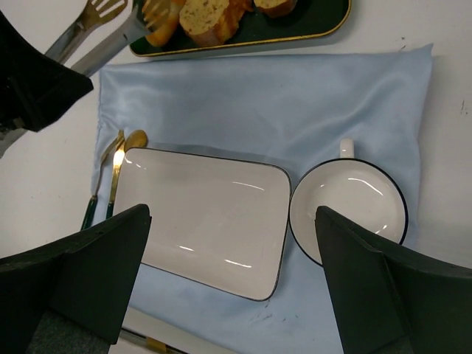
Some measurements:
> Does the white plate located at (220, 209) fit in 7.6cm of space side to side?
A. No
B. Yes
A
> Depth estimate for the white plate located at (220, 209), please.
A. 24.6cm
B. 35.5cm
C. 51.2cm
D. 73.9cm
B
